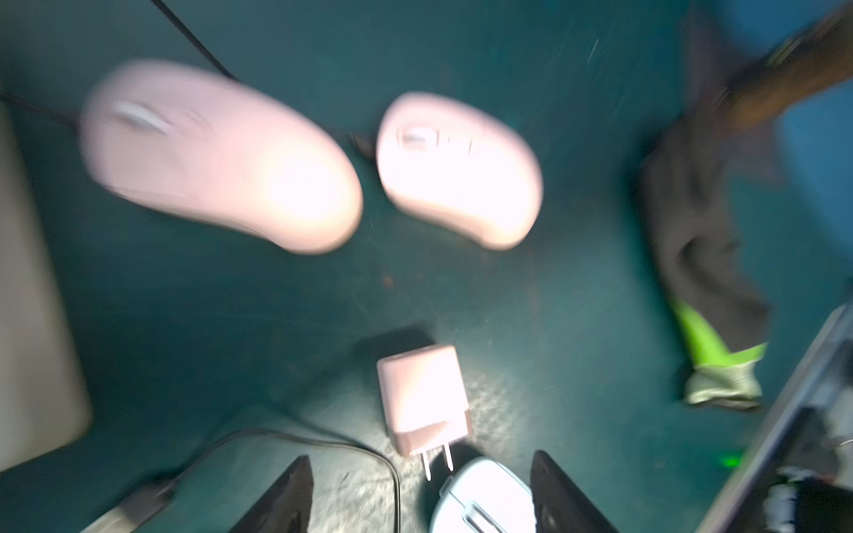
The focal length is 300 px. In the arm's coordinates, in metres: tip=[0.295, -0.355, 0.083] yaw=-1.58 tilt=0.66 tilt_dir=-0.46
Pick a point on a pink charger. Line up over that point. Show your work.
Pink charger: pixel (424, 400)
Going straight down, the gripper lands at: (388, 414)
Gap right in the image ≈ 0.017 m
Gap up in the image ≈ 0.005 m
Image right, in the arm's axes = (cos(yaw), sin(yaw)) = (cos(-1.58), sin(-1.58)) = (-0.009, -1.000)
Image up, in the arm's axes = (-sin(yaw), cos(yaw)) = (1.000, -0.009)
Move = gap right × image right + gap up × image up = 0.017 × (-0.009, -1.000) + 0.005 × (1.000, -0.009) = (0.005, -0.017) m
Target = tip + move = (0.295, -0.355) + (0.005, -0.017) = (0.300, -0.372) m
Length of the move = √(0.005² + (-0.017)²) = 0.018 m
Lined up before the move (within 0.02 m)? 0.018 < 0.02, so yes
